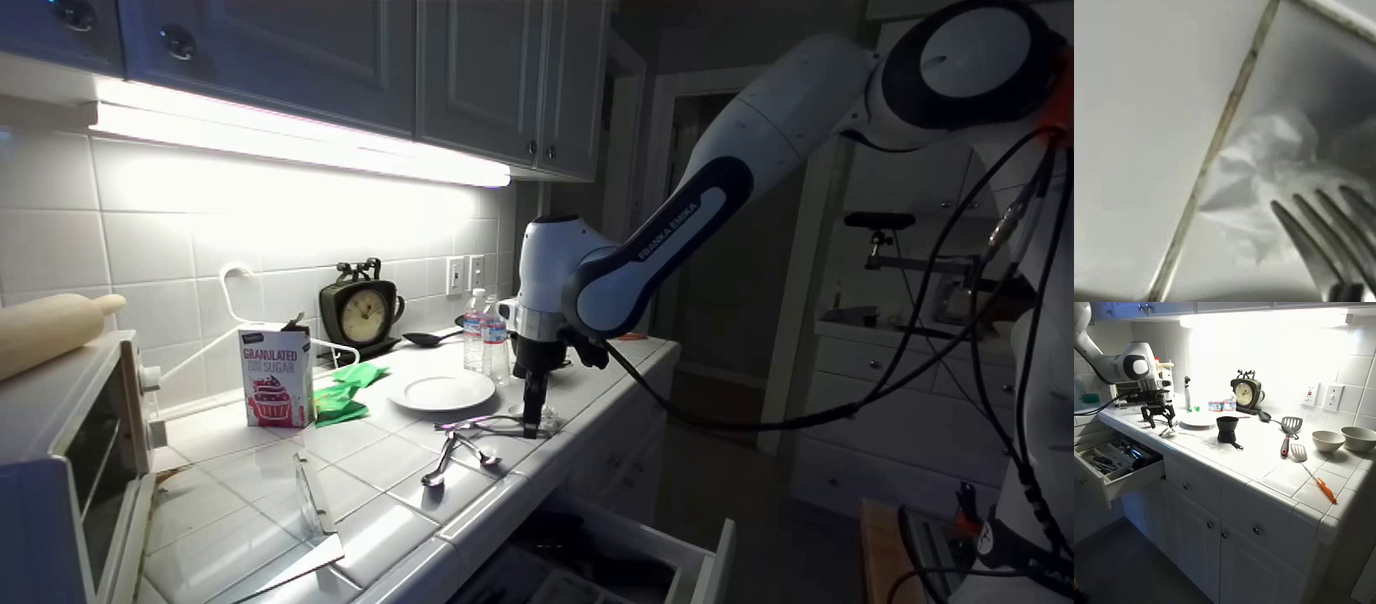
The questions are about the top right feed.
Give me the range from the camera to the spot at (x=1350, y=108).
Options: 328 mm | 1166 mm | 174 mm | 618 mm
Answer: 174 mm
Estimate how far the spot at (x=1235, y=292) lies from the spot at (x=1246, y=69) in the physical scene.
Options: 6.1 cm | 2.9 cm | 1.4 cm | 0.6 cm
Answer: 6.1 cm
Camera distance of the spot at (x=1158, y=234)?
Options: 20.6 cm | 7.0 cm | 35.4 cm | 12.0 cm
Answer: 20.6 cm
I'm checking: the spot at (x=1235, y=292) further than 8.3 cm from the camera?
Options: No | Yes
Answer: Yes
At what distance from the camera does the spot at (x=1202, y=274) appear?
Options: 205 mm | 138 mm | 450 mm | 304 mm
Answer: 205 mm
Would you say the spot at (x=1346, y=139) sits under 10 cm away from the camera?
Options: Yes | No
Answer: No
